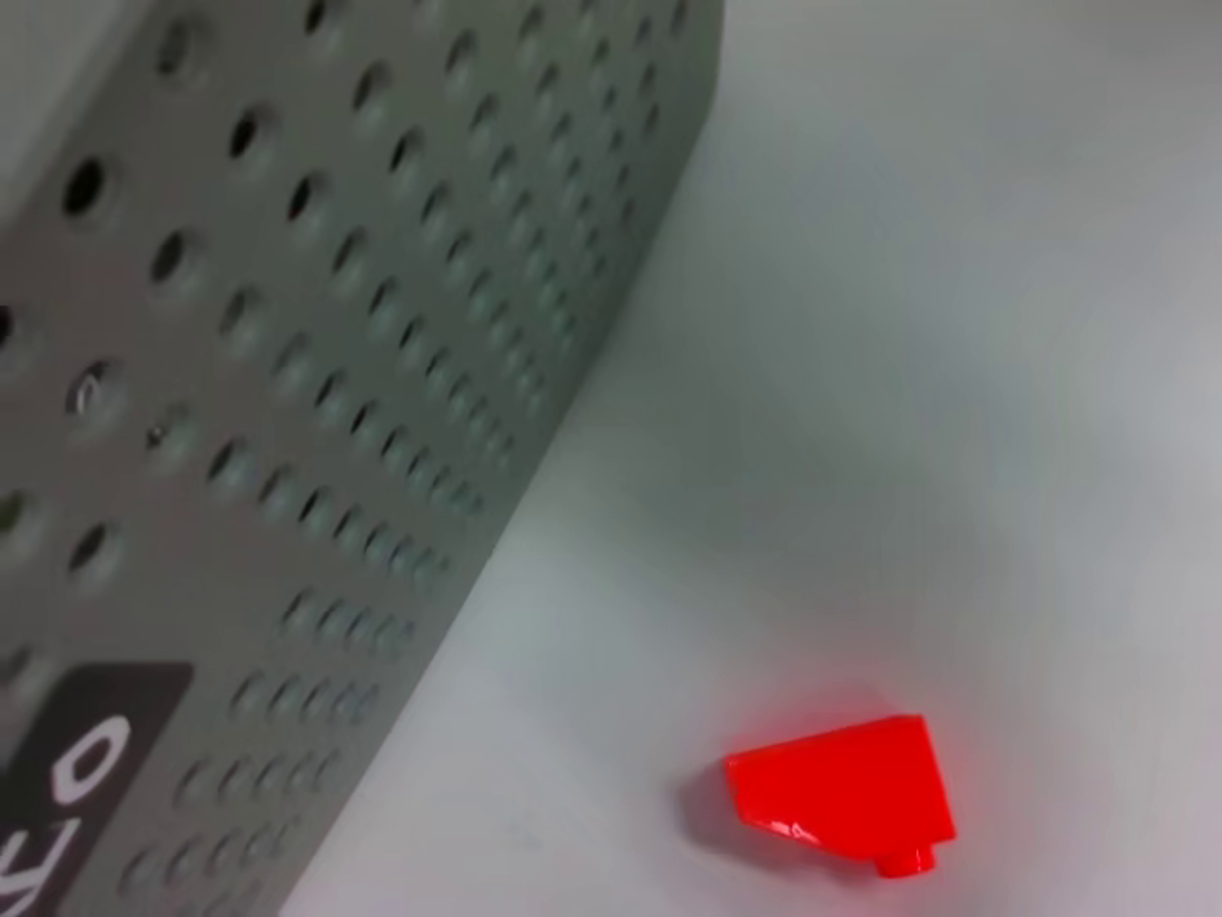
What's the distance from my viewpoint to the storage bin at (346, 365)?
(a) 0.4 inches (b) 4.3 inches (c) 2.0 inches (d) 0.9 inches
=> (b) 4.3 inches
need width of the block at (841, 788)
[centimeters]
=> 1.9 centimeters
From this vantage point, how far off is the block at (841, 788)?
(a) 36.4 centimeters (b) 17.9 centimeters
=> (b) 17.9 centimeters
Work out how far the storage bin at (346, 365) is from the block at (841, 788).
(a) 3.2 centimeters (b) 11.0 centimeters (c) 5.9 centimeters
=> (b) 11.0 centimeters
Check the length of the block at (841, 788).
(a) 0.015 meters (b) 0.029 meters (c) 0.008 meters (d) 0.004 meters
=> (b) 0.029 meters
